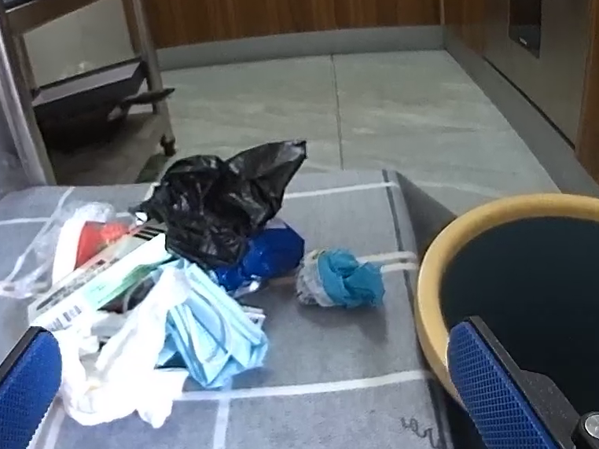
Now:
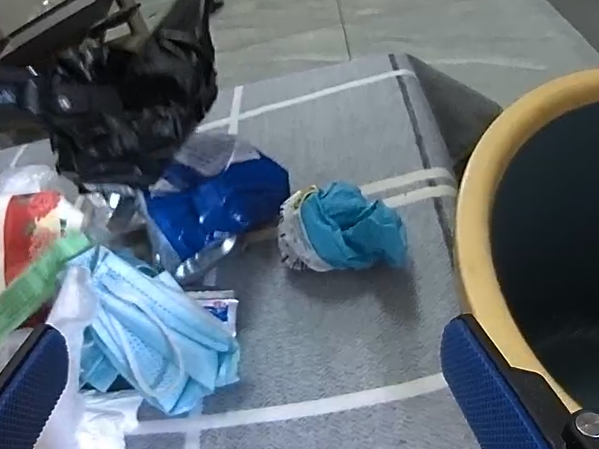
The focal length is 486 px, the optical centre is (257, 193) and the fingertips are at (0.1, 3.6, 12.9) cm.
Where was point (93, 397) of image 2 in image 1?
[151, 370]
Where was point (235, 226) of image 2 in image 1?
[264, 272]
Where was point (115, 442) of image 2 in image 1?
[165, 402]
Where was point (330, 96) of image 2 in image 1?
[337, 194]
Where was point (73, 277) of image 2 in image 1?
[170, 272]
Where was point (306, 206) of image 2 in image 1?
[321, 258]
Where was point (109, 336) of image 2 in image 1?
[181, 321]
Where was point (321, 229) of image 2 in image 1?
[329, 274]
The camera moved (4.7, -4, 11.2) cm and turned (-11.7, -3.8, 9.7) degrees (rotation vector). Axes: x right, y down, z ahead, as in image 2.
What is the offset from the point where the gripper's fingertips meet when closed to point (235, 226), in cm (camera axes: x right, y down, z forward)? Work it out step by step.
Match in image 1: (264, 272)
Lens distortion: small
Without the rotation = (264, 272) rotated by (11.7, 3.8, -9.7) degrees = (301, 168)
Disparity in x = 301 - 235 = 66 px
Pixels from centre = 301 - 257 = 44 px
Depth = (focal length · move right - pixels from centre · move ahead) / disparity = (486 · 4.7 - 44 · 11.2) / 66 = (2284.2 - 492.8) / 66 = 1791.4 / 66 = 27.1 cm
Right of the camera = (x - centre x) · depth / focal length = (235 - 257) · 27.1 / 486 = -1.2 cm
Down from the camera = (y - centre y) · depth / focal length = (226 - 193) · 27.1 / 486 = 1.8 cm
From the fingertips = (right, down, depth) - fingertips = (-1.2, 1.8, 27.1) - (0.1, 3.6, 12.9) = (-1.3, -1.8, 14.2) cm
Would closing now pinch that exact spot? no
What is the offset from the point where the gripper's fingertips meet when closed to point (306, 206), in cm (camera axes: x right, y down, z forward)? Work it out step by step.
Match in image 1: (321, 258)
Lens distortion: small
Without the rotation = (321, 258) rotated by (11.7, 3.8, -9.7) degrees = (355, 144)
Disparity in y = 144 - 206 = -62 px
Pixels from centre = 144 - 193 = -49 px
Depth = (focal length · move down - pixels from centre · move ahead) / disparity = (486 · (-4) - (-49) · 11.2) / (-62) = (-1944 - (-548.8)) / (-62) = -1395.2 / (-62) = 22.5 cm
Right of the camera = (x - centre x) · depth / focal length = (306 - 257) · 22.5 / 486 = 2.3 cm
Down from the camera = (y - centre y) · depth / focal length = (206 - 193) · 22.5 / 486 = 0.6 cm
From the fingertips = (right, down, depth) - fingertips = (2.3, 0.6, 22.5) - (0.1, 3.6, 12.9) = (2.2, -3.0, 9.6) cm
Would closing now pinch that exact spot? no
